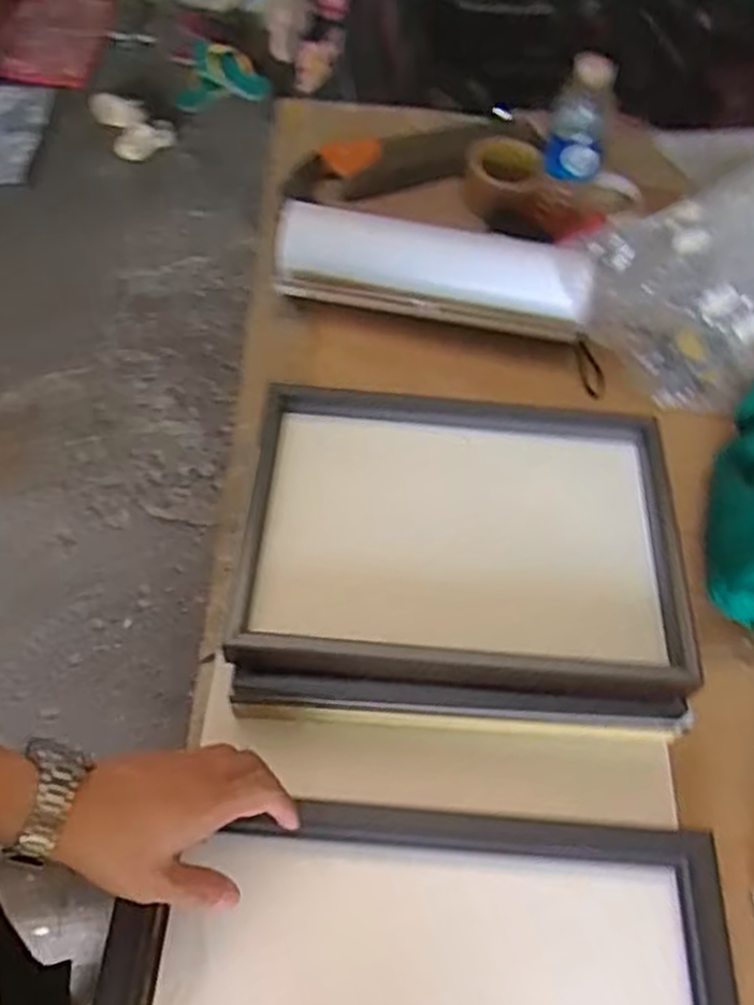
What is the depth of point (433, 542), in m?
0.596
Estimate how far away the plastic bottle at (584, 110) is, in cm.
83.6
